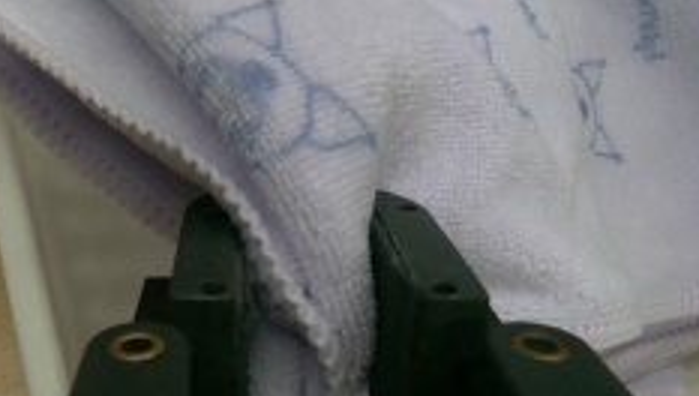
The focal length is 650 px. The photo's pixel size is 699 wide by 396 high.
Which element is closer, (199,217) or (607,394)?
(607,394)

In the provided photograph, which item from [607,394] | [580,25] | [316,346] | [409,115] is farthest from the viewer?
[580,25]

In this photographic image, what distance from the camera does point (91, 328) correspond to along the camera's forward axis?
174 mm

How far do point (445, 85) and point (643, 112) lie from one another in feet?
0.288

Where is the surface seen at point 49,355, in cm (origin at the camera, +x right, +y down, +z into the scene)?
(-4.3, 2.3, 8.7)

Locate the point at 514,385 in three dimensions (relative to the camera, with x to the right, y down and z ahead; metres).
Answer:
(0.016, 0.018, 0.067)

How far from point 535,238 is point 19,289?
9.2cm

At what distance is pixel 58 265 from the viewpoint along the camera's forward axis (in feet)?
0.585

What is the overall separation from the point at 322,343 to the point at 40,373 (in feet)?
0.135

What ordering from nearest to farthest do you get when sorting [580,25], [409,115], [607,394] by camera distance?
1. [607,394]
2. [409,115]
3. [580,25]

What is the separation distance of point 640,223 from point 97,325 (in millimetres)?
145

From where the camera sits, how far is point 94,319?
0.175 meters

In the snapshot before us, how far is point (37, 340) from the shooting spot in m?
0.093

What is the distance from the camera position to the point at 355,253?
0.302ft

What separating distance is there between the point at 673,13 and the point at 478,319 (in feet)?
0.470

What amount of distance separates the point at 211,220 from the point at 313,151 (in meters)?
0.018

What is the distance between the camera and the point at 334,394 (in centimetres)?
9.1

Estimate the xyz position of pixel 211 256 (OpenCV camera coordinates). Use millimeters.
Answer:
(-18, 8, 83)

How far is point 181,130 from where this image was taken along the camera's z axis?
90mm

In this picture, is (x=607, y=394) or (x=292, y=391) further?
(x=292, y=391)

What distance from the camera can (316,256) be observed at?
9.0cm

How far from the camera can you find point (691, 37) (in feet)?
0.623
